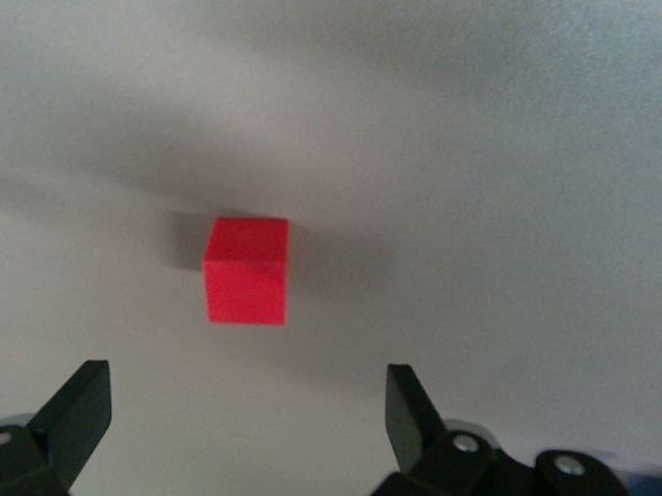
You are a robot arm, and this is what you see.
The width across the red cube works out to 0.032m.
